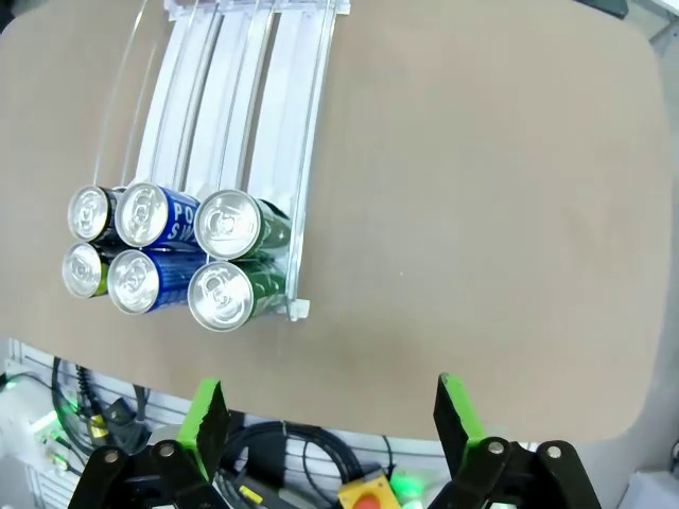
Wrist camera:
Need the farther of the rack rail seen at (308, 127) and the green cans seen at (228, 228) from the camera.
The rack rail
Find the depth of the spot at pixel (348, 64). [cm] A rough figure will do.
~40 cm
Please report how much more distance separates the camera from the spot at pixel (376, 488) than from the spot at pixel (161, 73). [cm] A rough figure will do.
~8 cm
Let me know the depth of the spot at pixel (533, 104). [cm] A rough figure will do.
~39 cm
How far from the camera would you say the spot at pixel (111, 18) is (cm)? A rough figure will do.
~42 cm
